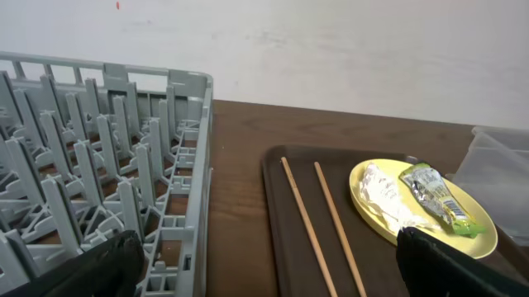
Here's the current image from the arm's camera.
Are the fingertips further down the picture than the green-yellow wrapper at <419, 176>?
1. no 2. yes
2.
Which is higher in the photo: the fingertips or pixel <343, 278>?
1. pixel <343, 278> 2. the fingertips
2.
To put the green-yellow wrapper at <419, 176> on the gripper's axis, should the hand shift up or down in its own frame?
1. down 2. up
1.
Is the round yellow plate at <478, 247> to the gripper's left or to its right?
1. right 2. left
1.
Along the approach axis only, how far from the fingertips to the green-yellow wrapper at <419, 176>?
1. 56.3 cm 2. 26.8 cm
2.
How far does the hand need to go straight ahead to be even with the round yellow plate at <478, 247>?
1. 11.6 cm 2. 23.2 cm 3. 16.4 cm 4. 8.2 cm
3.
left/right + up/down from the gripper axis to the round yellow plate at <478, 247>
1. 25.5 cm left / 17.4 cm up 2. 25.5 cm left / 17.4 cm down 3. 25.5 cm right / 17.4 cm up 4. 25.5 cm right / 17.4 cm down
4.
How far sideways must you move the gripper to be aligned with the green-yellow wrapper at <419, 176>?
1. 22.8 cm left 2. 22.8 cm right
2.
